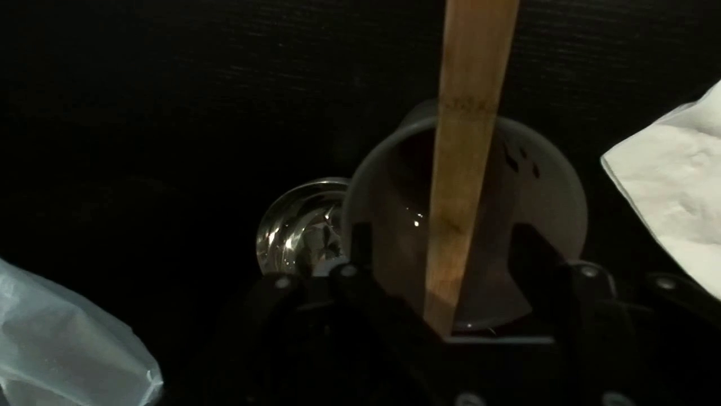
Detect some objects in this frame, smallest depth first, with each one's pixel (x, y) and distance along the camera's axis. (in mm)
- translucent plastic bag: [58, 348]; 165 mm
- white paper napkin: [669, 171]; 312 mm

